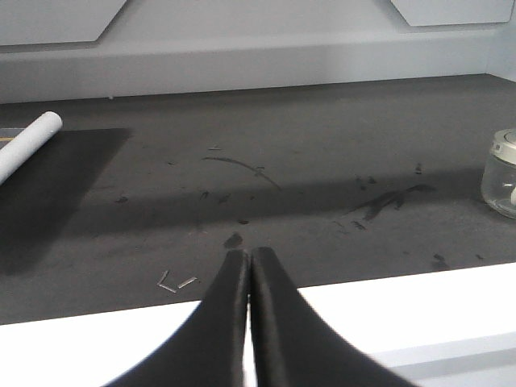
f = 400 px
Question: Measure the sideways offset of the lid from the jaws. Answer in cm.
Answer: Right by 26.7 centimetres

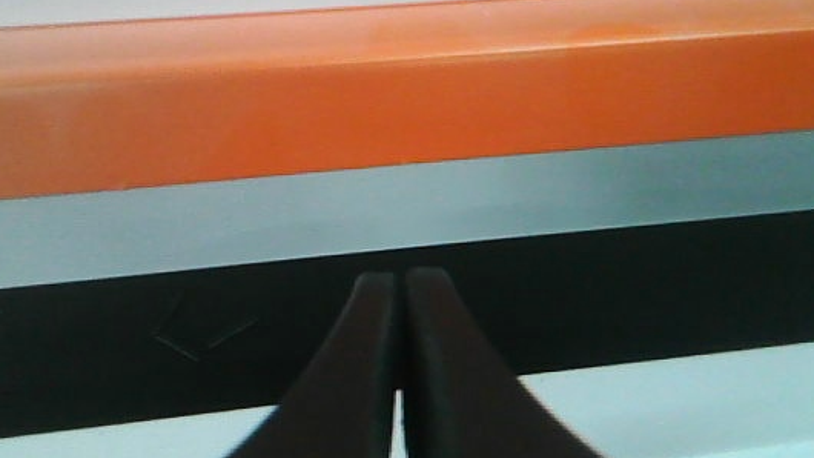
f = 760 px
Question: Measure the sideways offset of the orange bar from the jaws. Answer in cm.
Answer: Left by 5.2 centimetres

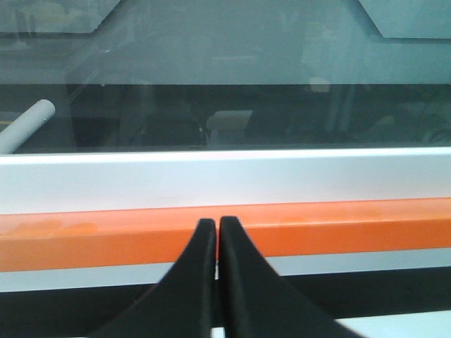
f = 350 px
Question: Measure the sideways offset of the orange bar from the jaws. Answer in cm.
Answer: Left by 5.5 centimetres

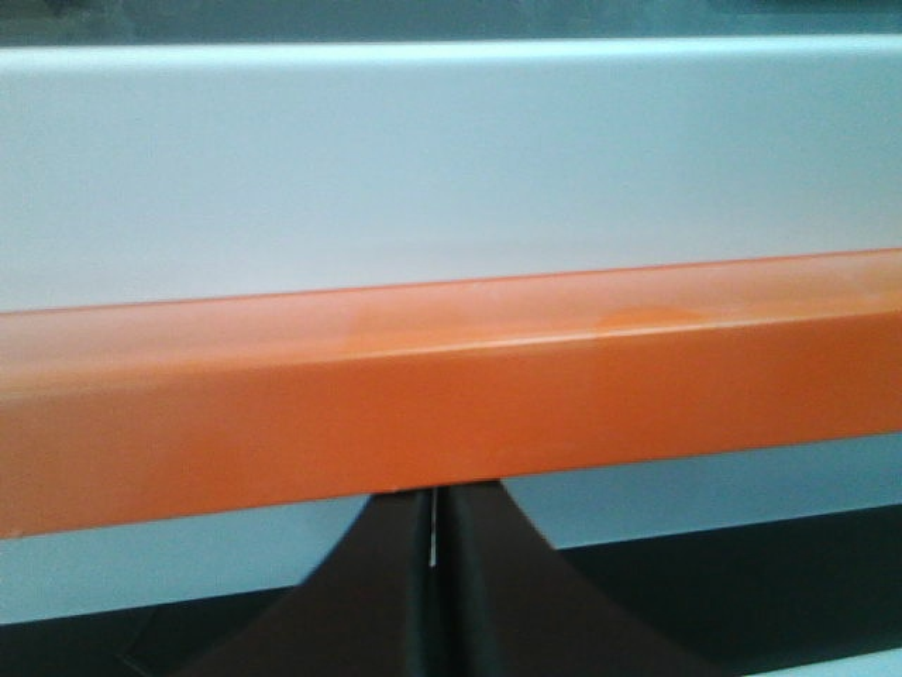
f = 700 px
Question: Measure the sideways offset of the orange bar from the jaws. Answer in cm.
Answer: Left by 3.7 centimetres

